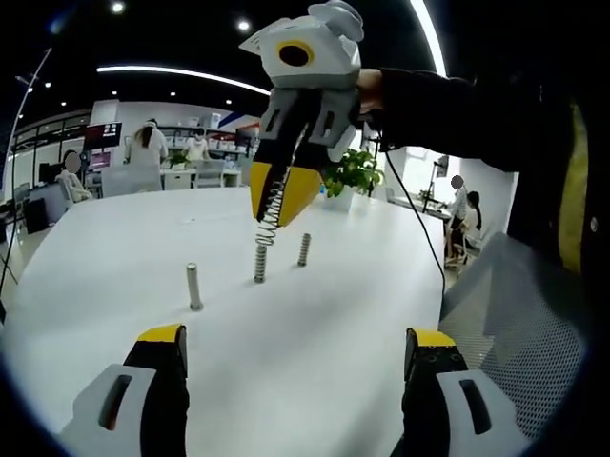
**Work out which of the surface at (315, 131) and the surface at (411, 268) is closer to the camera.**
surface at (315, 131)

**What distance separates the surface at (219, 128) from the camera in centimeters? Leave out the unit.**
461.4

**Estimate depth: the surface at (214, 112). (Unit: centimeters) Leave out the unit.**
440.0

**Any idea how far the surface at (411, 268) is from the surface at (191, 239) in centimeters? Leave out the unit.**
48.9

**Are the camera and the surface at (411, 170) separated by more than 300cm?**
Yes

